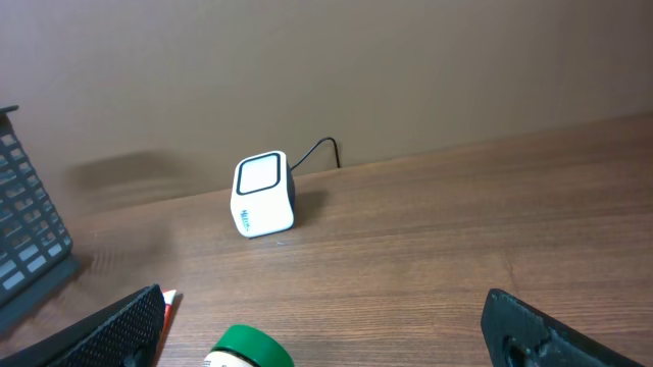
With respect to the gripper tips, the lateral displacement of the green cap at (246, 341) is 57 mm left.
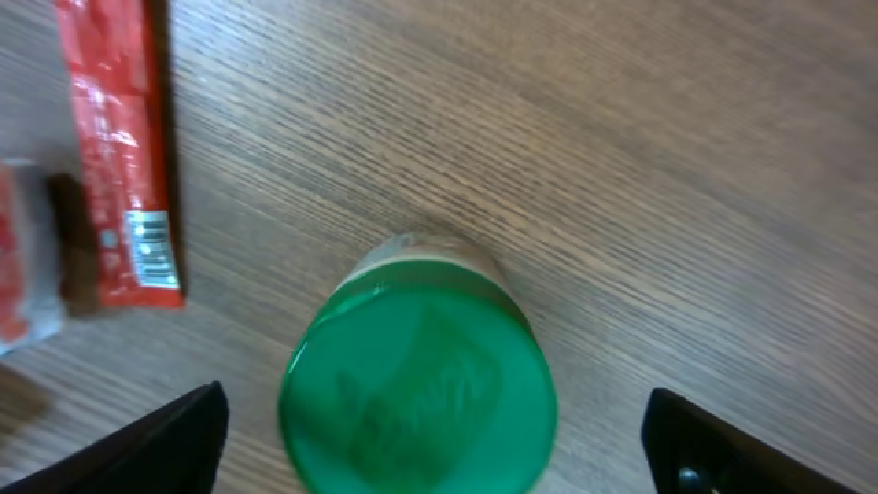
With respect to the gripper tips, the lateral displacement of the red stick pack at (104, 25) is 117 mm left.
